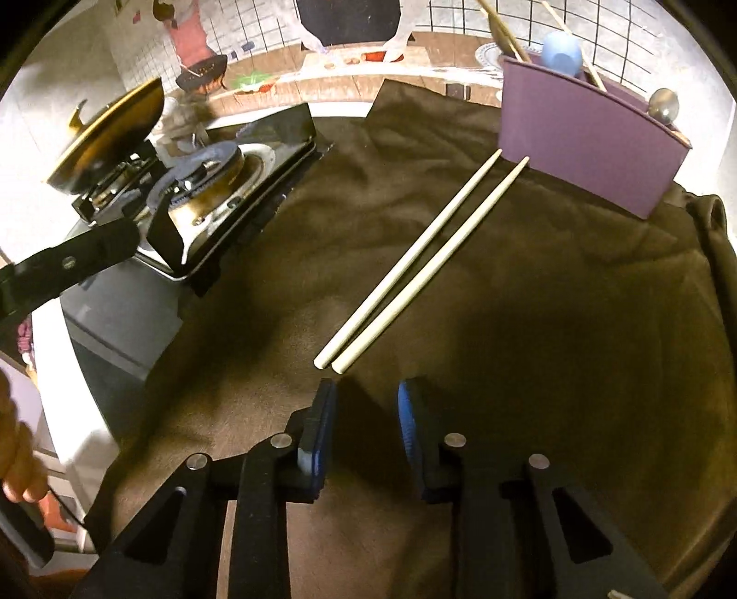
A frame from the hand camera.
From the lens, the brown cloth @ column 530, row 300 is about 143 millimetres away.
Measured point to point, point column 581, row 435 and the brown cloth @ column 530, row 300 are 81 millimetres apart.
Of point column 124, row 322 and point column 581, row 435, the shallower in depth is point column 581, row 435.
The camera sees point column 447, row 405 at a depth of 123 millimetres.
